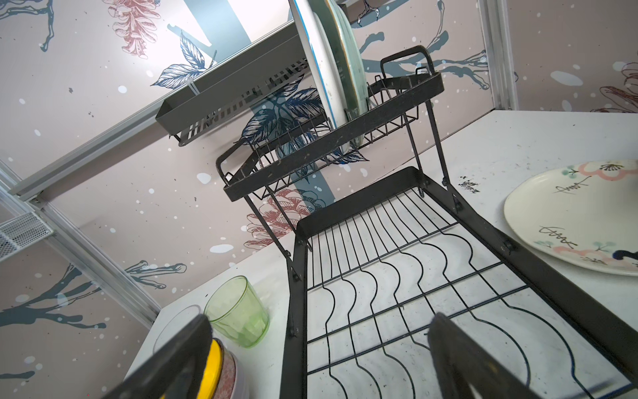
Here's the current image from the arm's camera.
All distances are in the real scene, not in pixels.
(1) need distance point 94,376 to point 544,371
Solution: It comes to 796 millimeters.
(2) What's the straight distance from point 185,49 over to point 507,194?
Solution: The distance is about 716 millimeters.
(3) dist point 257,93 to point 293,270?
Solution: Around 311 millimeters, point to point.
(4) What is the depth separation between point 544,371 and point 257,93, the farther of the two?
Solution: Roughly 222 millimeters.
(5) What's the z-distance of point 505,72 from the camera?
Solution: Maybe 624 millimeters.
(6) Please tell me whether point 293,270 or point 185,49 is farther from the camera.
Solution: Point 185,49.
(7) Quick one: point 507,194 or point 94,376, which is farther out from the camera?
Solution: Farther: point 94,376
